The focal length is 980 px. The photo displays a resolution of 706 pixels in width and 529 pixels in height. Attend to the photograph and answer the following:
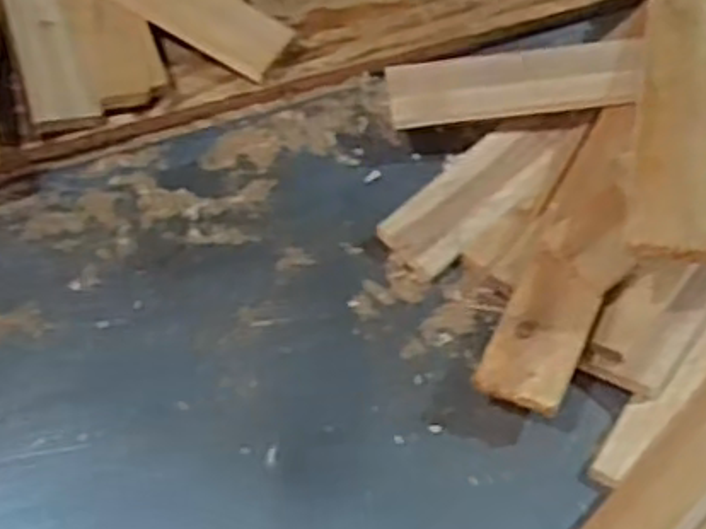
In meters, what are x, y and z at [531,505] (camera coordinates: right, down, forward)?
(0.119, 0.162, 0.649)

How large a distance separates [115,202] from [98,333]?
121mm

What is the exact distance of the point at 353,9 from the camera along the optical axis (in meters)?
0.901

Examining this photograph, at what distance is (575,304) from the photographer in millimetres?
687

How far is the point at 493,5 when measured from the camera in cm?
89.9

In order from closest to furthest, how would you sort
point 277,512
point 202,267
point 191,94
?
point 277,512
point 202,267
point 191,94

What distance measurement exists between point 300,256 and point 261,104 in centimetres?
15.9

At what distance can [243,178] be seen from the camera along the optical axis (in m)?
0.811

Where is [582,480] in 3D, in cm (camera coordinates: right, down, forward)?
(15.5, 14.5, 65.3)

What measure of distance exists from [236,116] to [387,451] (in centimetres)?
32.4

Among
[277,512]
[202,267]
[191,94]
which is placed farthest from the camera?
[191,94]

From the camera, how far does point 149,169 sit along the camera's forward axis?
0.813 m

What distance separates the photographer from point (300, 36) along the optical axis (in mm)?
876

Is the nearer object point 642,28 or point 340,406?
point 340,406

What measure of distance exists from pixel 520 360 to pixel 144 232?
0.312 metres

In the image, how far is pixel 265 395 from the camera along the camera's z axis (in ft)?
2.293

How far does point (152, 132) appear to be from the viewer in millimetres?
825

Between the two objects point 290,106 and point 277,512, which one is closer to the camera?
point 277,512

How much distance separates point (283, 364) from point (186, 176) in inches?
7.68

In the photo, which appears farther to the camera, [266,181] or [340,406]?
[266,181]

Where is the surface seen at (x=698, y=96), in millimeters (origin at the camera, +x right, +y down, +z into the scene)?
(250, -121, 714)

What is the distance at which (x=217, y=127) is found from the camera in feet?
2.733

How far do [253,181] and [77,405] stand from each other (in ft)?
0.759
